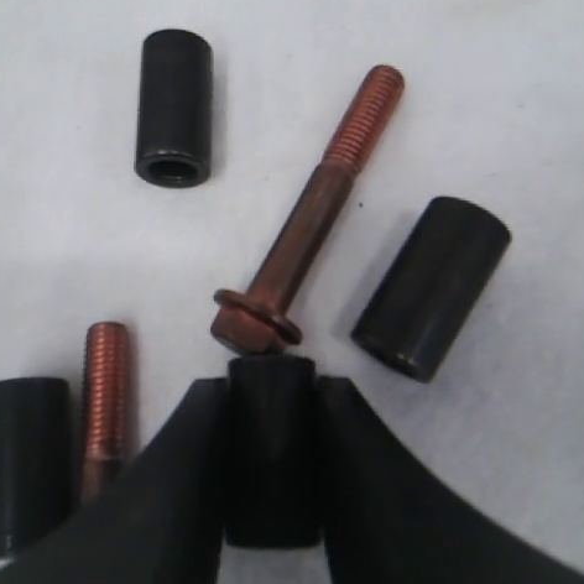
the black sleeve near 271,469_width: 1.5 centimetres
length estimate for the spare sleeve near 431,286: 3.4 centimetres
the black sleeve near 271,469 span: 3.2 centimetres
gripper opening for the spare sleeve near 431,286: 1.6 centimetres
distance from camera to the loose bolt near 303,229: 12.4 centimetres
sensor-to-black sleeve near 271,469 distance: 10.5 centimetres
